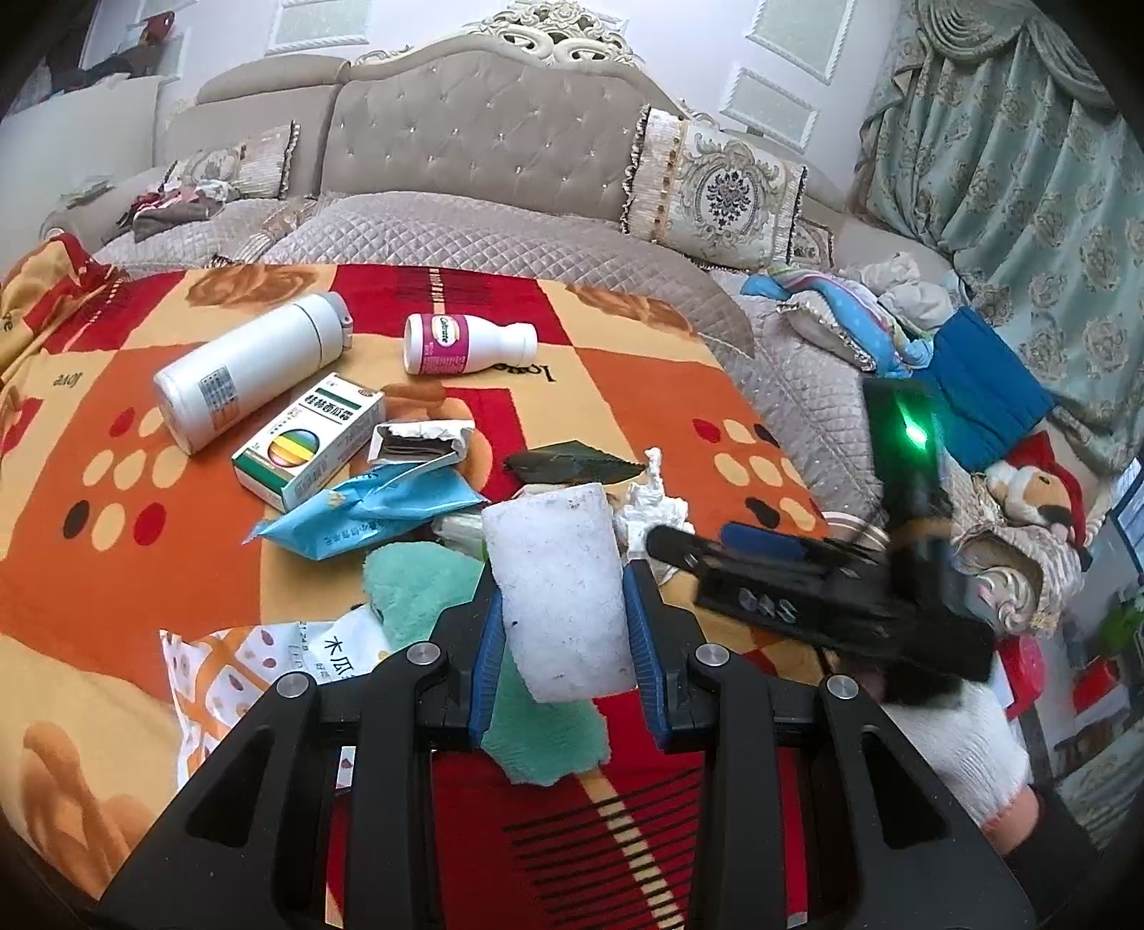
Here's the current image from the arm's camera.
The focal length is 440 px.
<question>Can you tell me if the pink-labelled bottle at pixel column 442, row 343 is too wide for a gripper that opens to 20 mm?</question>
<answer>yes</answer>
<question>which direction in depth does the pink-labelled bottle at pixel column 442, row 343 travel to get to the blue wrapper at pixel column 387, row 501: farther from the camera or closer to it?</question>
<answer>closer</answer>
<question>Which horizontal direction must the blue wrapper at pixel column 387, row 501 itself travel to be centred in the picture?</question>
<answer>right</answer>
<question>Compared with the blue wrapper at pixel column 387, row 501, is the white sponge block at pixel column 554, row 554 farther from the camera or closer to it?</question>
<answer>closer</answer>
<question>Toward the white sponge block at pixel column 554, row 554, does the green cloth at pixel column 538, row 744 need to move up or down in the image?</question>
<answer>up</answer>
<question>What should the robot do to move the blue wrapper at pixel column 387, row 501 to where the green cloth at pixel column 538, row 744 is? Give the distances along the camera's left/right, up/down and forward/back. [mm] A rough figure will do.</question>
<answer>right by 72, then down by 88, then back by 49</answer>
